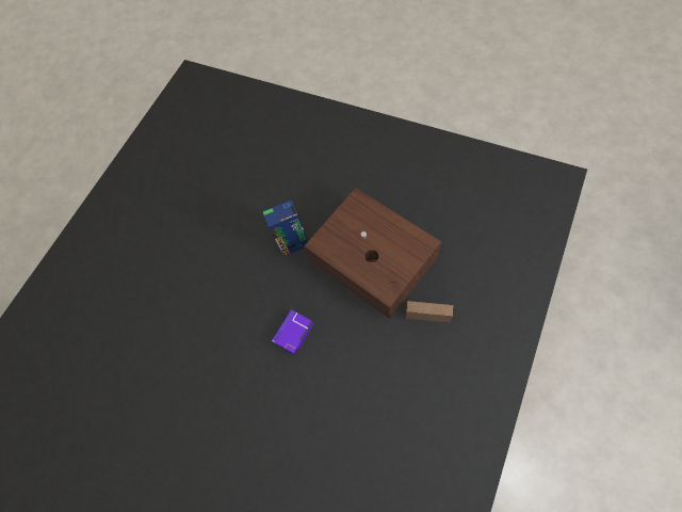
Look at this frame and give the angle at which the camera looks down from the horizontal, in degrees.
Around 66°.
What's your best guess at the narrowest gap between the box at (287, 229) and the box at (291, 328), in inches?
Around 4.5 inches.
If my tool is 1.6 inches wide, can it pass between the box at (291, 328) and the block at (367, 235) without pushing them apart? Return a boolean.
True
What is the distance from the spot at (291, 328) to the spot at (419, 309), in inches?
Around 8.8 inches.
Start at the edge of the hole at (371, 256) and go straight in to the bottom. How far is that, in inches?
Around 1.7 inches.
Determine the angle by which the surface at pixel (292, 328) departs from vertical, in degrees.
Around 90°.
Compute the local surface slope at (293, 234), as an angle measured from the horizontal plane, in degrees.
Around 90°.
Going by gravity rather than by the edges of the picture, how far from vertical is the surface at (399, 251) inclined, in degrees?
Around 90°.
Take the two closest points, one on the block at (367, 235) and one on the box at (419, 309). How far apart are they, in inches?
Around 0.5 inches.
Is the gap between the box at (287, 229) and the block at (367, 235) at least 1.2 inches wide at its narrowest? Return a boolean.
False
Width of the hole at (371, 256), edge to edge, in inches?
Around 0.9 inches.
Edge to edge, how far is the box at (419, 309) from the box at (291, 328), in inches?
Around 6.4 inches.
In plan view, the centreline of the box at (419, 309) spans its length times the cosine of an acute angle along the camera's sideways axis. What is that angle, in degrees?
Around 8°.
